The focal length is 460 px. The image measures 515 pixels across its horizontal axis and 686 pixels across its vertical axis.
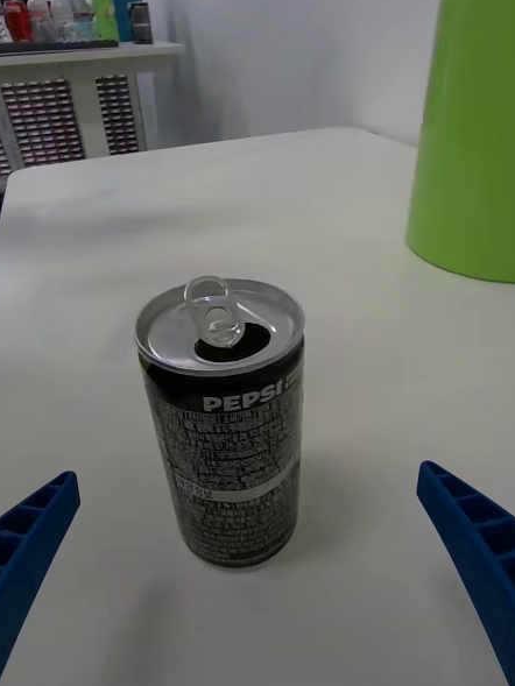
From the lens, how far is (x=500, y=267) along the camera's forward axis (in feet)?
1.16

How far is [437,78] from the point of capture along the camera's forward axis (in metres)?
0.34

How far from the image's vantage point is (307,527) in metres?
0.19

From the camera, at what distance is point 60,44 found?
126.3 cm

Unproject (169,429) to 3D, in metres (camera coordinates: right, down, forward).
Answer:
(-0.027, 0.026, 0.139)

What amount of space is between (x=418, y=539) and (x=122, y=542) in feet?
0.40

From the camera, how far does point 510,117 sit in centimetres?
30.3

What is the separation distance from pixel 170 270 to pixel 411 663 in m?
0.32

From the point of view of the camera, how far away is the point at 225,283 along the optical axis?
149 millimetres

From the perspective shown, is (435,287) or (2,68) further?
(2,68)

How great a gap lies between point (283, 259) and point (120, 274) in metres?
0.14

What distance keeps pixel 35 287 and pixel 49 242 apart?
0.318ft

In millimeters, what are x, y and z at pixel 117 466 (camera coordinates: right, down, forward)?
(-69, 60, 221)

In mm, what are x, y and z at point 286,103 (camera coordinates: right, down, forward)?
(68, -577, 1104)

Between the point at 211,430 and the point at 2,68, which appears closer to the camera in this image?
the point at 211,430

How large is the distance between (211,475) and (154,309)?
56 mm

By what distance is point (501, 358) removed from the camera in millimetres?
284

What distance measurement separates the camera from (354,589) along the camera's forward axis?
0.17 metres

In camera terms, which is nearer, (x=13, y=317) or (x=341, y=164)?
(x=13, y=317)

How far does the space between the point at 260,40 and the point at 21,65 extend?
641 millimetres

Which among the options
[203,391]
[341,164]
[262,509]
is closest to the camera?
[203,391]

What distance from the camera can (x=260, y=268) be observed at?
394 millimetres

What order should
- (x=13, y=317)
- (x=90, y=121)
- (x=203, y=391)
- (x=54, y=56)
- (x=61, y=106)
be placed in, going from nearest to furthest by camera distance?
(x=203, y=391), (x=13, y=317), (x=54, y=56), (x=90, y=121), (x=61, y=106)
